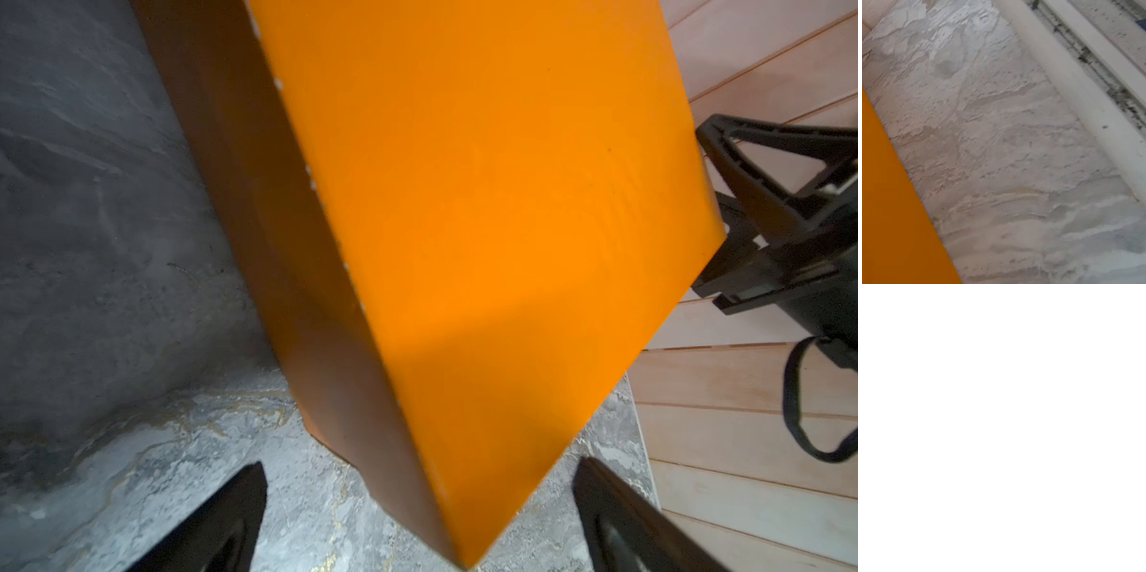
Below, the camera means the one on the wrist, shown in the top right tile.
[request] How far is point column 1075, row 142 from where the picture was taken (inches)? Number only.
[reply] 7.8
[request] How far into the scene is point column 1030, row 68, counting from the camera (inches)? Number only.
[reply] 8.7
[request] Any idea how far point column 965, row 134 is from point column 973, row 7 (inches)? Number only.
[reply] 3.6
[request] camera to point column 965, row 134 distance pls
Answer in inches. Number only.
[reply] 8.9
[request] Give an estimate of the distance between point column 1075, row 142 and point column 1030, row 68. Answer in inches. Number only.
[reply] 2.0
